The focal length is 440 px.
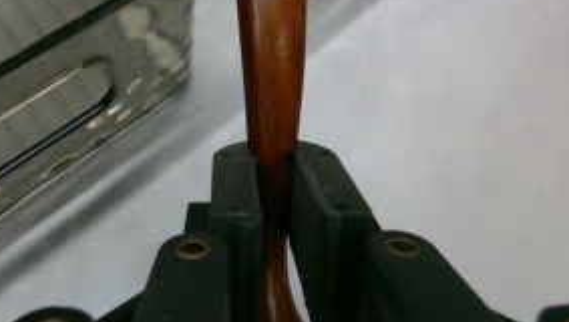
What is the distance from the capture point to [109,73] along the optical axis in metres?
0.116

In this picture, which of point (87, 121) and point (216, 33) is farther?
point (216, 33)

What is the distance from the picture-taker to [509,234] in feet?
0.608

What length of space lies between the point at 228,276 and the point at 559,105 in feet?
0.635

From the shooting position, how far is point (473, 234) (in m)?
0.182

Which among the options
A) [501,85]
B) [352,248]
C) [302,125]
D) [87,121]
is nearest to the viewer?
[352,248]

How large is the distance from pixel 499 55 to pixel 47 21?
0.641 feet

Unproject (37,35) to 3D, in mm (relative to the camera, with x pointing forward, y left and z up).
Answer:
(163, 99, 50)

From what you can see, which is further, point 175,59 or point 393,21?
point 393,21

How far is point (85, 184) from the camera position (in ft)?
0.510

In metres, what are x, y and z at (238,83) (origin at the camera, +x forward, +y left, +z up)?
(0.177, 0.019, 0.032)

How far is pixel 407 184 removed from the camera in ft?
0.596

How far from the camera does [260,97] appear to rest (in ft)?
0.264

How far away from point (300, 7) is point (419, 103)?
0.125 meters

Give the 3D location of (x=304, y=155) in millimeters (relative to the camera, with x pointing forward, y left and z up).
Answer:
(89, -4, 1)

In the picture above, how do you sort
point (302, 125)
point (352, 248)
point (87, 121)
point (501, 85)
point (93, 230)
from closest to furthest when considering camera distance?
point (352, 248)
point (87, 121)
point (93, 230)
point (302, 125)
point (501, 85)

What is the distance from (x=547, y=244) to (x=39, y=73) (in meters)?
0.193

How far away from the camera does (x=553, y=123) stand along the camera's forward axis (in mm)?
202

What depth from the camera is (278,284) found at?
9.4 centimetres

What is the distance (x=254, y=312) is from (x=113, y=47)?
7.3 centimetres

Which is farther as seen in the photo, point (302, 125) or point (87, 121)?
point (302, 125)

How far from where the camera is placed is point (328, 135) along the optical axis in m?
0.180
